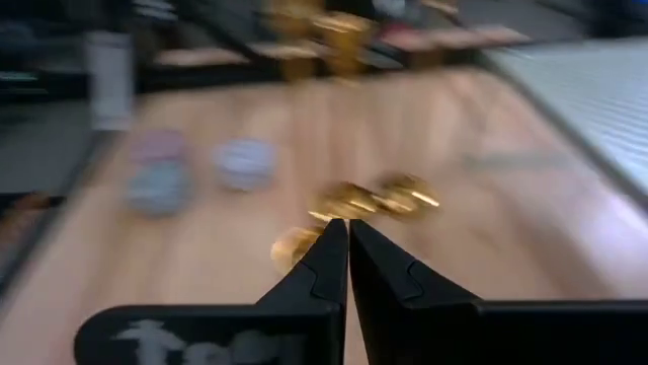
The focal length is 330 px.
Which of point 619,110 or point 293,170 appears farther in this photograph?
point 293,170

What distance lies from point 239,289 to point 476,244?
22.8cm

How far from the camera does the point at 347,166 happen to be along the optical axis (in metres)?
0.411

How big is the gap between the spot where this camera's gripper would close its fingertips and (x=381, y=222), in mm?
242

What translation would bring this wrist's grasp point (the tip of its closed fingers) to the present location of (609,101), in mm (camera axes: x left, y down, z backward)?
(-203, -78, -134)

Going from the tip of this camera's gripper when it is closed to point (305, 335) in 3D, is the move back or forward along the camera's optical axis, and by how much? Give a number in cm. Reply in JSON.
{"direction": "back", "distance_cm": 7.6}

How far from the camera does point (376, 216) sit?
35.1 centimetres

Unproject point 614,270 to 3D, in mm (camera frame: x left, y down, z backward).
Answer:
(-261, 80, -293)

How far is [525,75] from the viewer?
0.904 ft

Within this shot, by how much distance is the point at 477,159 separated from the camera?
411 millimetres

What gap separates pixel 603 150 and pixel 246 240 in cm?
29.4

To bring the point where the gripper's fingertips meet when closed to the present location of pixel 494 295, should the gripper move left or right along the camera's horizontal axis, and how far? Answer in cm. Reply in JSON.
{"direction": "right", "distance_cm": 13.6}

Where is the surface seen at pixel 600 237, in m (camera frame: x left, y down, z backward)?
(-0.272, 0.055, -0.319)

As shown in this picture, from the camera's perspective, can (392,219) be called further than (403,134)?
No

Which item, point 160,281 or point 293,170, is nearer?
point 160,281

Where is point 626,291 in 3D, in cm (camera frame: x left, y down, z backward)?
(-25.8, 9.4, -27.8)

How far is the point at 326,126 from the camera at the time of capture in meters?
0.480

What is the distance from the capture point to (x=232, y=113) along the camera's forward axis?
1.694 ft

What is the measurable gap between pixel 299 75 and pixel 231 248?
371 mm

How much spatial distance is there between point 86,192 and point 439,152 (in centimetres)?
44.1

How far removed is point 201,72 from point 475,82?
47.9cm

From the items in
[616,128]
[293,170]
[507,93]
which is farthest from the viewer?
[507,93]

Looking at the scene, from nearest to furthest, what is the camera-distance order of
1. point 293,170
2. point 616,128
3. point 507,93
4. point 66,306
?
point 616,128, point 66,306, point 293,170, point 507,93

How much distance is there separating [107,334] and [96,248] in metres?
0.367

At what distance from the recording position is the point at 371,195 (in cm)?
36.9

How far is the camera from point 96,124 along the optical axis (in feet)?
1.683

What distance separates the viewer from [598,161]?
0.201m
